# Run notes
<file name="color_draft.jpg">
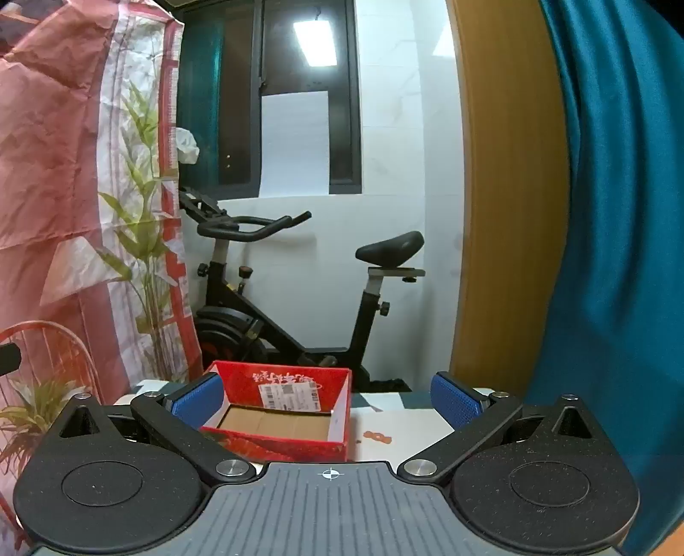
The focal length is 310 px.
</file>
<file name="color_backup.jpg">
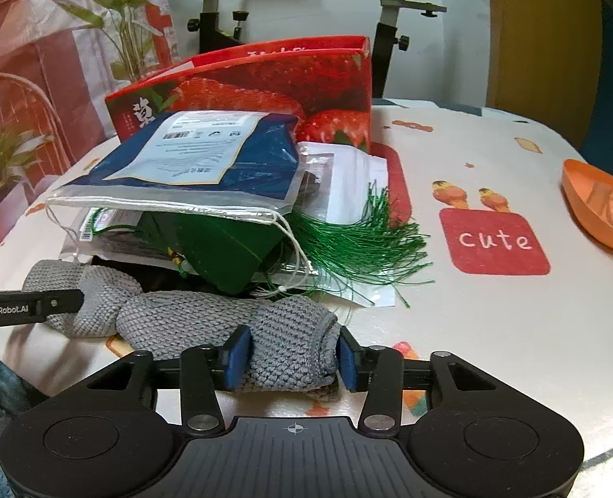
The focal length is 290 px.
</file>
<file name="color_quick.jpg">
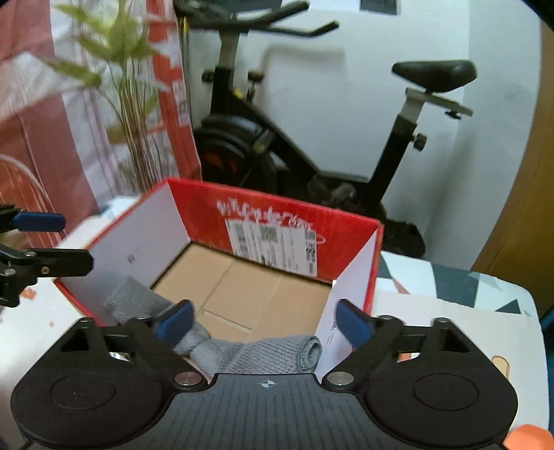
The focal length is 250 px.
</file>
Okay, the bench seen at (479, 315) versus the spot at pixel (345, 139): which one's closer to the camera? the bench seen at (479, 315)
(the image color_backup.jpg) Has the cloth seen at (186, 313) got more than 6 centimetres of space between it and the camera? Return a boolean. true
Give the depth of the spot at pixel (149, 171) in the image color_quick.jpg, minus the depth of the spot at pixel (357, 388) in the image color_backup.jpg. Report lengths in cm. 57.0 centimetres
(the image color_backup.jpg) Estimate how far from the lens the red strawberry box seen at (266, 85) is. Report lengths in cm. 24.3 centimetres
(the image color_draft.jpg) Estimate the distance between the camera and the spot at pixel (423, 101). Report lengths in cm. 110.0 centimetres
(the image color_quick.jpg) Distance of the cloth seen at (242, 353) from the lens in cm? 24.8 centimetres
